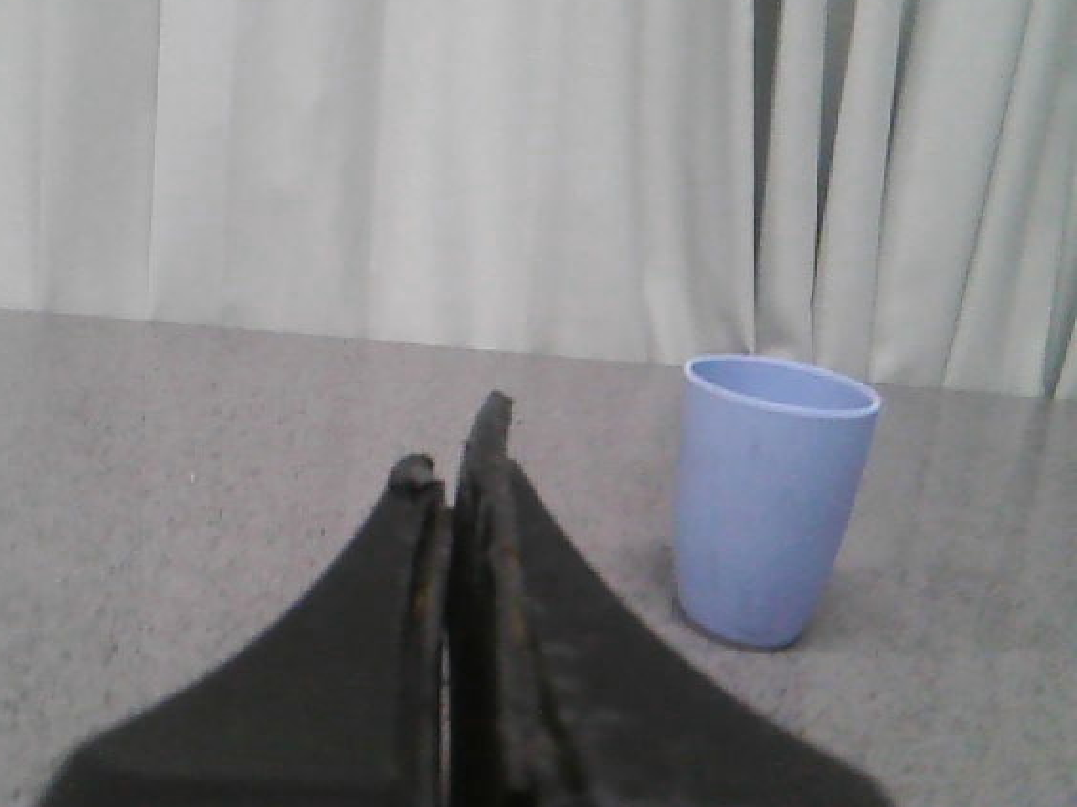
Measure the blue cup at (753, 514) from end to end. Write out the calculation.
Physical size ≈ 12.4 cm
Edges: (725, 639), (789, 362)
Apparent size = √((789 − 725)² + (639 − 362)²) = 284 px
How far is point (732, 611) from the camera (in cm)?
38.8
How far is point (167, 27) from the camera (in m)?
0.734
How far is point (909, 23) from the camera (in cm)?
78.7
